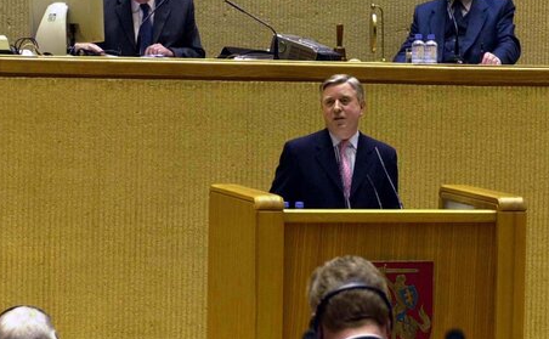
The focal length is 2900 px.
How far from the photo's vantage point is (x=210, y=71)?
11.4 meters

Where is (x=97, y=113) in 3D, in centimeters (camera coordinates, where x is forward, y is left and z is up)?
(1124, 68, 22)

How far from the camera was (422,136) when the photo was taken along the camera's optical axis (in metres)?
11.8

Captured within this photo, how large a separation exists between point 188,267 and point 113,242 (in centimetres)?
33

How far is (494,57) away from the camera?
538 inches

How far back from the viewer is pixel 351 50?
15.9 meters

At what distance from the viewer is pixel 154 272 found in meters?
11.3

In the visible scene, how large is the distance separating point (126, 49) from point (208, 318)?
4.93 metres

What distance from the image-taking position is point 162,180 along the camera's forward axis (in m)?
11.3

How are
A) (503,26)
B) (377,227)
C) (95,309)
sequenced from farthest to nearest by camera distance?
(503,26) → (95,309) → (377,227)

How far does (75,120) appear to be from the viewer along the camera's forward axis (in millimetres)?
11215

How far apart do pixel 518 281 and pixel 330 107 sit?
2.18 meters

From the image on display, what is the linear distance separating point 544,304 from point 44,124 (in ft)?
6.99

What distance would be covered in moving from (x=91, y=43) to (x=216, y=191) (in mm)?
3685

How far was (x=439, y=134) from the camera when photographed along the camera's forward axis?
1178 cm

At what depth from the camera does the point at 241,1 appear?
1569 cm

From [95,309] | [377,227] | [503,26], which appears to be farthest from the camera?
[503,26]

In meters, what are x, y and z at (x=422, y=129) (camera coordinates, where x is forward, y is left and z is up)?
(11.78, -0.60, 0.16)

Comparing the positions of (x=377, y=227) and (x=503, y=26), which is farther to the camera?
(x=503, y=26)

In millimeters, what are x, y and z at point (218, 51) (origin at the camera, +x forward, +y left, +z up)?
(16046, 312, 651)

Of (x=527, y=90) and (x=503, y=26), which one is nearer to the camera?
(x=527, y=90)

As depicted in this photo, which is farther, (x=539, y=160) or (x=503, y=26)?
(x=503, y=26)

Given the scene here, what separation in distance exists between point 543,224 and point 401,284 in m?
2.98
